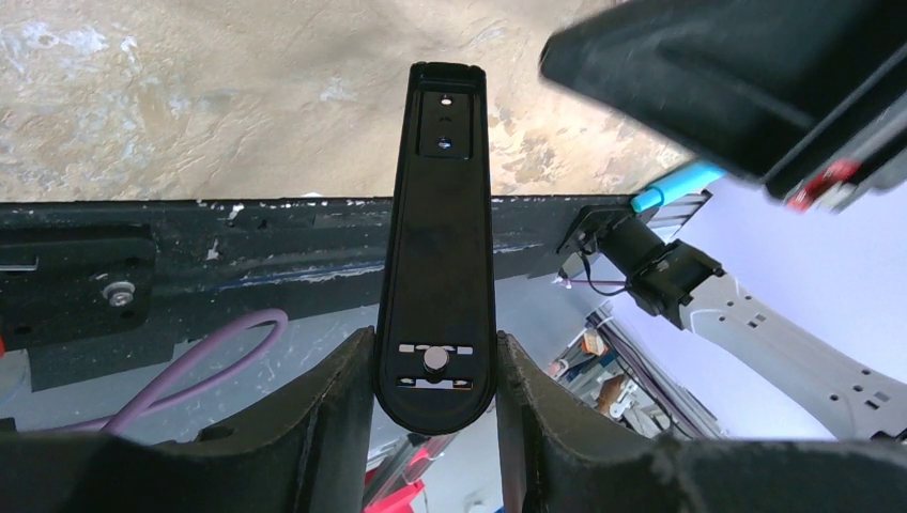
I'm wondering whether the stapler is less wide than 7 centimetres.
a. Yes b. No
Answer:
a
Where along the depth axis is the stapler, counting from the camera?
a. 22.3 centimetres b. 15.7 centimetres c. 11.0 centimetres d. 31.7 centimetres
Answer:
b
